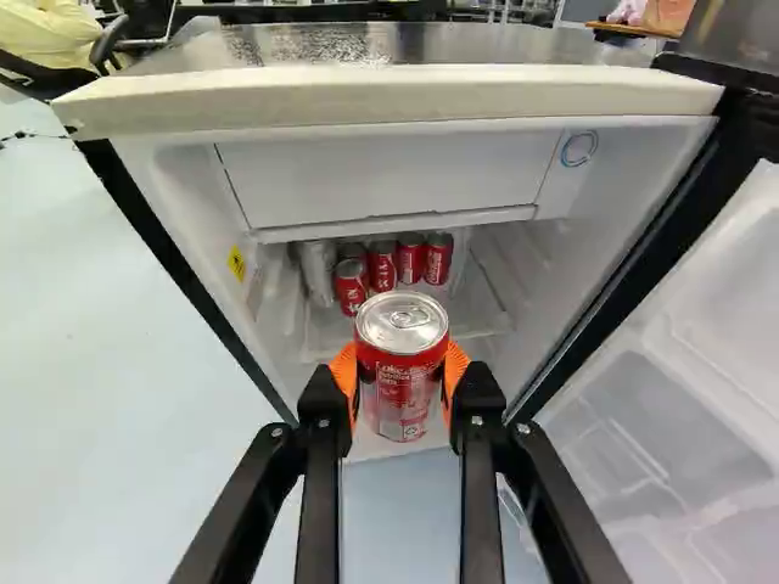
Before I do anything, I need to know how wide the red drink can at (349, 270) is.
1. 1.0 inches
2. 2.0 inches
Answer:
2
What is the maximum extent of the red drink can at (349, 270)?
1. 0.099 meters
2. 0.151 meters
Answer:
1
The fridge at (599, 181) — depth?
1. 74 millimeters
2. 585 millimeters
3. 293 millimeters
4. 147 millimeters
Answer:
3
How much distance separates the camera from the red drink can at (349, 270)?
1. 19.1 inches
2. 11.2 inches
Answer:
1
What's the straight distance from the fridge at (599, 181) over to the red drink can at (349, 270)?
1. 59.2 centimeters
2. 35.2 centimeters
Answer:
2
